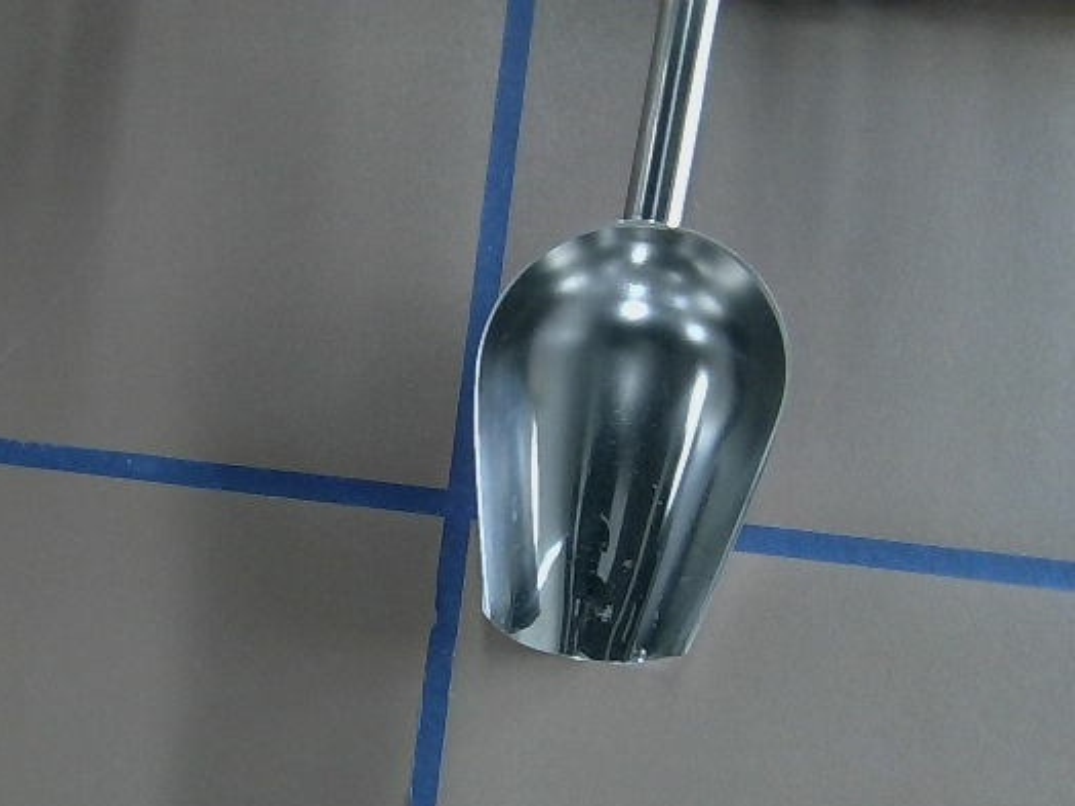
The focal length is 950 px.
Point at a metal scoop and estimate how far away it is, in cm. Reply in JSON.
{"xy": [634, 349], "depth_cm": 30.6}
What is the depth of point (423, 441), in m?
0.349
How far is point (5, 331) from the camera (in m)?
0.369
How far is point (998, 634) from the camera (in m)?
0.325
